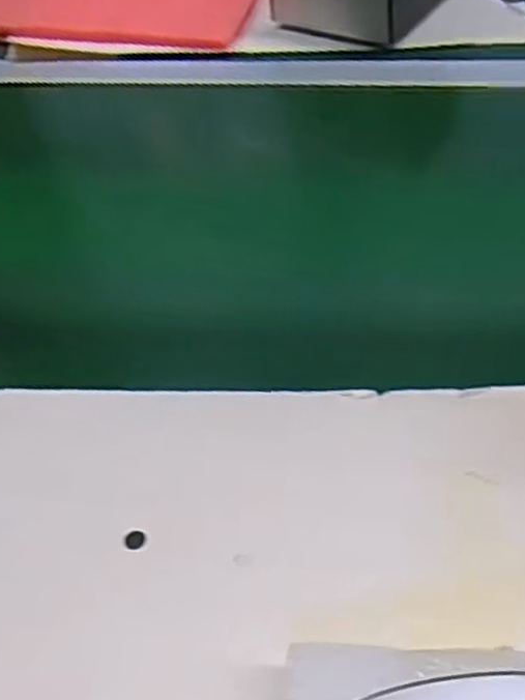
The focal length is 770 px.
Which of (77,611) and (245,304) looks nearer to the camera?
(77,611)

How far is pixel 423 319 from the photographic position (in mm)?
1342

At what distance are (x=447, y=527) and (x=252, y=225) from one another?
39.10 inches

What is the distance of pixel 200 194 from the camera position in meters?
1.290

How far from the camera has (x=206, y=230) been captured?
1309 millimetres

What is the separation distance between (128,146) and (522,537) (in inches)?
40.22

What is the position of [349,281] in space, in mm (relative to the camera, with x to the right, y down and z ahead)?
(151, -110, 1337)

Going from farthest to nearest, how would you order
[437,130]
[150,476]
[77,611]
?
[437,130] > [150,476] > [77,611]

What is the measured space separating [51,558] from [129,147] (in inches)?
37.84

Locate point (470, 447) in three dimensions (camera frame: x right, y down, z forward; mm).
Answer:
(108, 50, 388)

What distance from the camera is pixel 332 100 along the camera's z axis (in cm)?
122.5

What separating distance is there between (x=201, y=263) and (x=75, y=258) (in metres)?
0.191

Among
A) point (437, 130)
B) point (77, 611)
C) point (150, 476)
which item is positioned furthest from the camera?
point (437, 130)

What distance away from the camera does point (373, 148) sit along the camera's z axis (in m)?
1.253

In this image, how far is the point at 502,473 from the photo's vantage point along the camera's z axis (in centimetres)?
37.8

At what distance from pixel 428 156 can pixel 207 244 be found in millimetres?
374

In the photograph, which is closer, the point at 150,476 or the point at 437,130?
the point at 150,476

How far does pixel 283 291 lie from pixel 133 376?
0.288 meters

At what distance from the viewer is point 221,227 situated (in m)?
1.312

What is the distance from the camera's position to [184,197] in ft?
4.228

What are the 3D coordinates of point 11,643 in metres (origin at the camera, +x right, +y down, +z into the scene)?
(-0.113, 0.133, 0.348)

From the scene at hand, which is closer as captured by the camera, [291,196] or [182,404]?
[182,404]

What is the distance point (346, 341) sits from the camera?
4.474 feet
